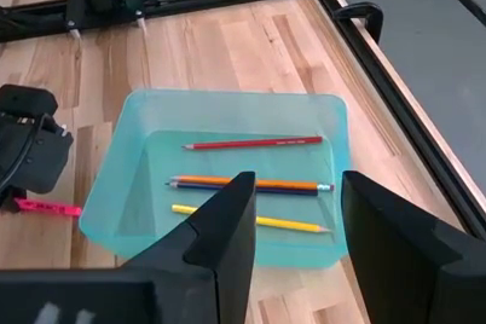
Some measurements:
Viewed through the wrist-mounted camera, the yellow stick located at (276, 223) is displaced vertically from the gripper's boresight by 19.6 cm down.
